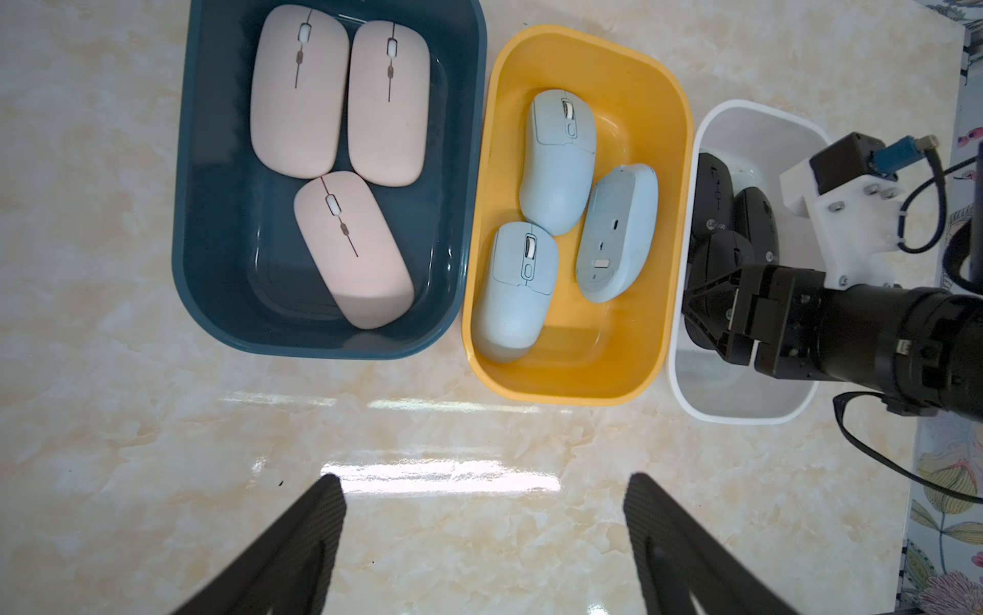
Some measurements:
**Question:** What two moves in the plane at right angles to the fingers would put the TCP in line with the white bin @ x=752, y=135? Measure in cm.
**Answer:** right by 24.2, then up by 7.2

**Question:** What left-right shift would put the TCP in line with the yellow bin @ x=595, y=357? Measure in cm.
**Answer:** right by 9.9

**Question:** Find the distance between the blue bin @ x=254, y=293 and the camera. Measure in cm.
**Answer:** 24.7

**Question:** I need to line up with the blue bin @ x=254, y=293. How far sideways? Measure in cm.
**Answer:** left by 16.8

